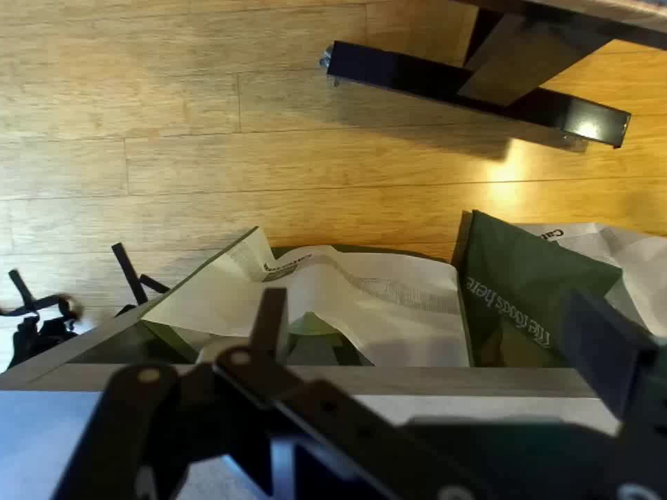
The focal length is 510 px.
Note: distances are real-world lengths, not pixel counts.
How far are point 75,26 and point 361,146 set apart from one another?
2.323 ft

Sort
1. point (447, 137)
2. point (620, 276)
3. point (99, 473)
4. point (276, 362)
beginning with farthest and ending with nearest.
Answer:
point (447, 137), point (620, 276), point (276, 362), point (99, 473)

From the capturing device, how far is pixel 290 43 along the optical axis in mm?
1148

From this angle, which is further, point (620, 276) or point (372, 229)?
point (372, 229)

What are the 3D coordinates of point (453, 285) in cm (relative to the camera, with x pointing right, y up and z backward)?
(25.2, -7.5, -107.4)

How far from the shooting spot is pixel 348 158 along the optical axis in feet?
3.86

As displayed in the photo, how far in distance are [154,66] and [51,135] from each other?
0.30 metres

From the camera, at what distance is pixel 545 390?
0.47 m

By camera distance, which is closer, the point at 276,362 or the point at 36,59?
the point at 276,362

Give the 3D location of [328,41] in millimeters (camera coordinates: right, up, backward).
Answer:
(-12, 468, -1145)

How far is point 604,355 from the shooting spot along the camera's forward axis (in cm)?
13.6

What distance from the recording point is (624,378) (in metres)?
0.13

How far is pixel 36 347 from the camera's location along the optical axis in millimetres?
1175

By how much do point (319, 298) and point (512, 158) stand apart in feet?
2.09

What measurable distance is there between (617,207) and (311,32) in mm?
799

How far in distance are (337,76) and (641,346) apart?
3.219 feet

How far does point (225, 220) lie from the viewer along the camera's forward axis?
1.21 meters

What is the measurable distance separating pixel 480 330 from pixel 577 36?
2.031 feet

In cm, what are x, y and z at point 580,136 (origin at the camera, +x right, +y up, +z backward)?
(50.0, 23.0, -103.9)

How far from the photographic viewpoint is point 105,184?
120.6cm

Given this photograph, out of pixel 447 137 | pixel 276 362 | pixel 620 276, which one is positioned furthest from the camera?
pixel 447 137

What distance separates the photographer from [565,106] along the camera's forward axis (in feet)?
3.37
